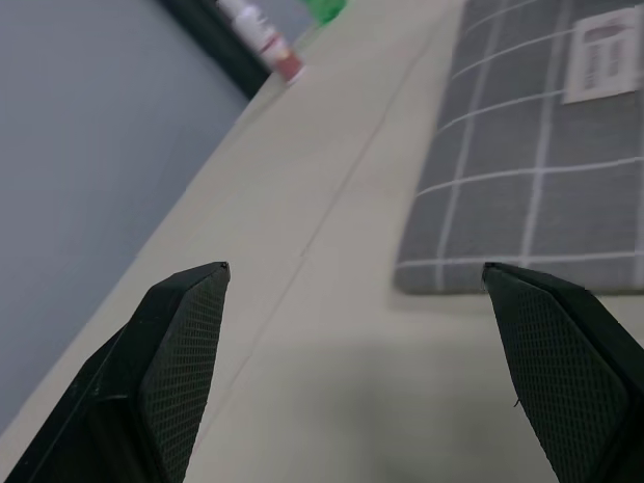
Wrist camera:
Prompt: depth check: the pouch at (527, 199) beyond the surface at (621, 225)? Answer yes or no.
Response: yes

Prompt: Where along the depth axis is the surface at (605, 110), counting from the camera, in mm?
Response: 184

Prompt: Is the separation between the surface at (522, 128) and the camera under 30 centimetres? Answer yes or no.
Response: yes

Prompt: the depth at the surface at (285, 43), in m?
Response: 0.562

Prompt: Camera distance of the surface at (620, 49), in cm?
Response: 19.3

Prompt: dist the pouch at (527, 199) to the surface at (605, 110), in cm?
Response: 5.5

